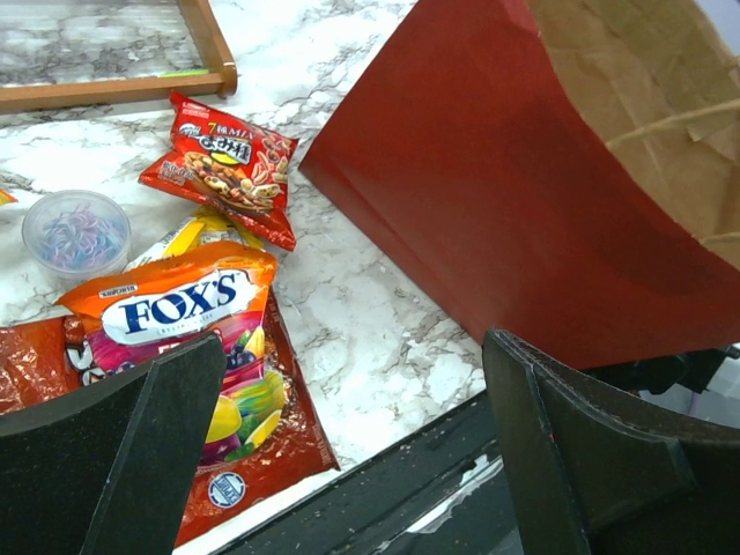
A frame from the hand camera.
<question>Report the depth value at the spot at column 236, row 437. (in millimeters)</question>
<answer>approximately 271 millimeters</answer>
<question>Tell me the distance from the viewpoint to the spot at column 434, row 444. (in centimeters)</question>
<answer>approximately 42 centimeters</answer>
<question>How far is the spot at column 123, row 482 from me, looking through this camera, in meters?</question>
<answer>approximately 0.09 meters</answer>
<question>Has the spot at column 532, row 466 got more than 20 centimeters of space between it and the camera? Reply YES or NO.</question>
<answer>NO</answer>
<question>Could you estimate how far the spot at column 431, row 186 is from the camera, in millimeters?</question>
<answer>approximately 335 millimeters</answer>
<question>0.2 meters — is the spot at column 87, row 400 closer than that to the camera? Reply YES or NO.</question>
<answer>YES</answer>
